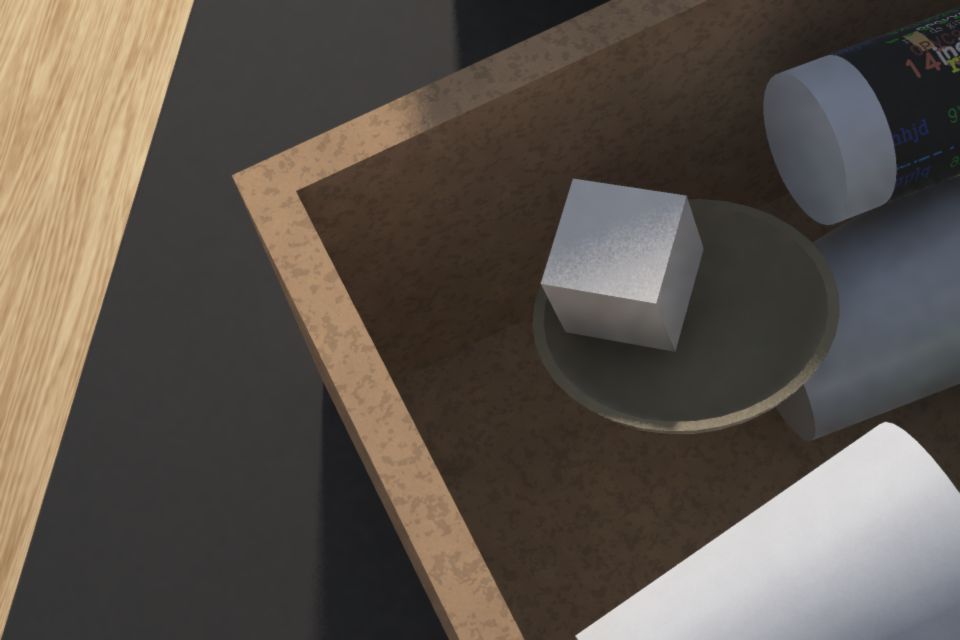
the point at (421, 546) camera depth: 44.2 centimetres
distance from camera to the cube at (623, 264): 48.8 centimetres
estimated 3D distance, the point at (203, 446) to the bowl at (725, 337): 17.5 centimetres
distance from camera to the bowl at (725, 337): 52.0 centimetres
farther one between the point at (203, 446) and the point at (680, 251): the point at (203, 446)
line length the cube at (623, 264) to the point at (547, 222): 7.5 centimetres
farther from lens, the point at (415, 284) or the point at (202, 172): the point at (202, 172)
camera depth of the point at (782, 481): 56.4 centimetres
